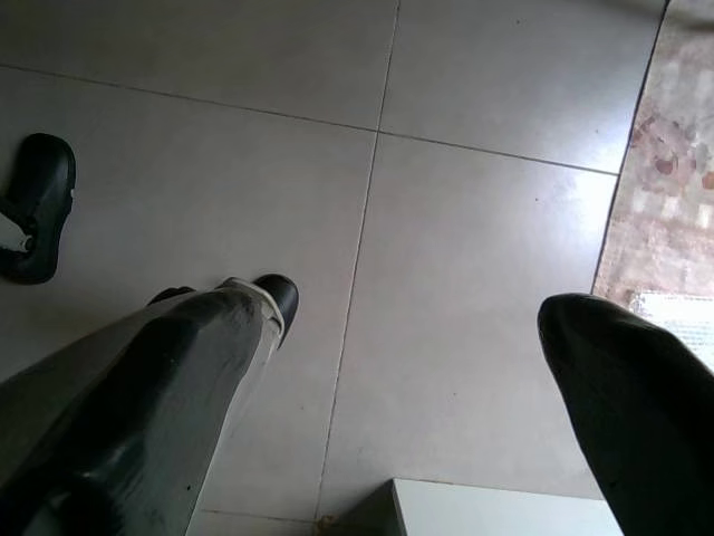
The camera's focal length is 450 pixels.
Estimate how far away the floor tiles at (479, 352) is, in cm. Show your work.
True size ≈ 49.9 cm
Opposite edges: (461, 481), (507, 159)
Size in pixels = √((507 - 461)² + (481 - 159)²) = 325 px
Distance = focal length · true size / size in pixels = 450 · 49.9 / 325 = 69.1 cm
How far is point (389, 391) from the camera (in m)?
0.684
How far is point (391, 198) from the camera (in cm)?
64.3
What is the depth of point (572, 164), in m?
0.651
